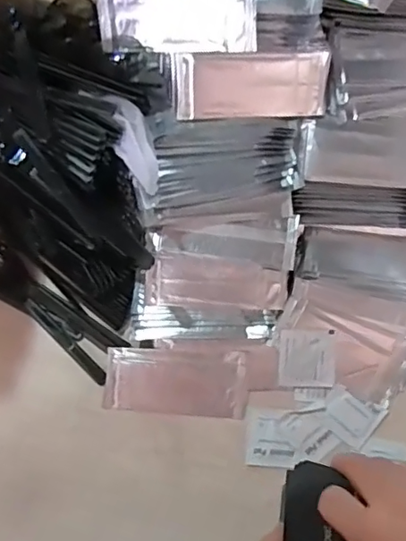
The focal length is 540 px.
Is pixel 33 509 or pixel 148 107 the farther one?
pixel 148 107

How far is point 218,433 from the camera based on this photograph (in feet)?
1.488

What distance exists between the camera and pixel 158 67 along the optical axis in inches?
19.22

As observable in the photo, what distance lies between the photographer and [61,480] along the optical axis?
442 mm

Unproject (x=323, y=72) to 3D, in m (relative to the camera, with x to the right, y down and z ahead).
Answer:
(0.098, -0.157, 0.466)

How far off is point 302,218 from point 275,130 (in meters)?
0.074

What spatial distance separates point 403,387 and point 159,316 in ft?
0.734

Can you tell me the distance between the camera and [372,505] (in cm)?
35.0

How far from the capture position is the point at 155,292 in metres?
0.468

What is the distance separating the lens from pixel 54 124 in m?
0.447

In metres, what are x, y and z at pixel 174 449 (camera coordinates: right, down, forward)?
(-0.024, 0.154, 0.450)

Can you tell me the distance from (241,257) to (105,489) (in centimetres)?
22.7

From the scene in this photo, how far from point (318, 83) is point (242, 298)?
185mm

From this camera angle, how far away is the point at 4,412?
0.462 metres

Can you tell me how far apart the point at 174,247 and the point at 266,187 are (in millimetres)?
90

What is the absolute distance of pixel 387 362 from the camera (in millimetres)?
463

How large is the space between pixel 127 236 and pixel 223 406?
16.4 cm

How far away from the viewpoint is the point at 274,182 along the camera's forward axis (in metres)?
0.456

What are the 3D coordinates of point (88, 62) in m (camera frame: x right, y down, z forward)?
(-0.096, -0.172, 0.493)
